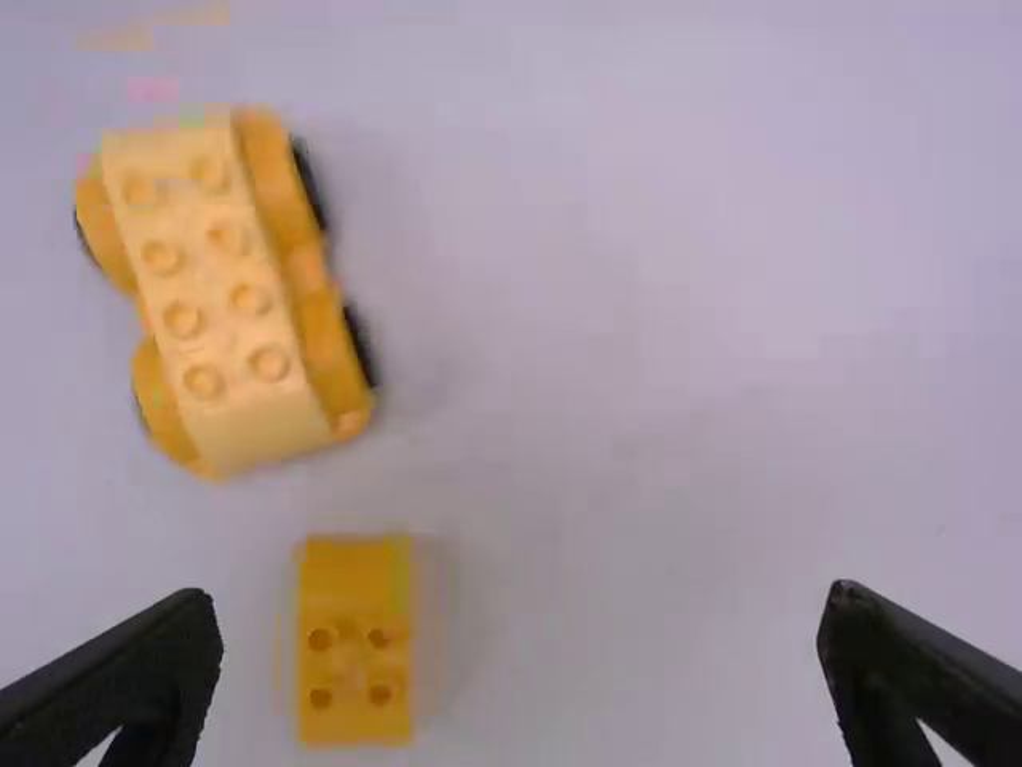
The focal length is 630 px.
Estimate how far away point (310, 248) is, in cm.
16.9
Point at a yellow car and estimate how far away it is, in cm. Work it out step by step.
Pixel: (200, 219)
Edges: (172, 127), (272, 459)
Apparent span = √((272 − 172)² + (459 − 127)²) = 347 px
Real span ≈ 8.5 cm
Depth = focal length × real span / apparent span = 630 × 8.5 / 347 = 15.4 cm
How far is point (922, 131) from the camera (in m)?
0.220
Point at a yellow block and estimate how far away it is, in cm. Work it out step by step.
Pixel: (353, 579)
Edges: (297, 640), (411, 640)
Apparent span = 411 − 297 = 114 px
Real span ≈ 3.0 cm
Depth = focal length × real span / apparent span = 630 × 3.0 / 114 = 16.6 cm
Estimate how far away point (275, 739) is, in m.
0.190
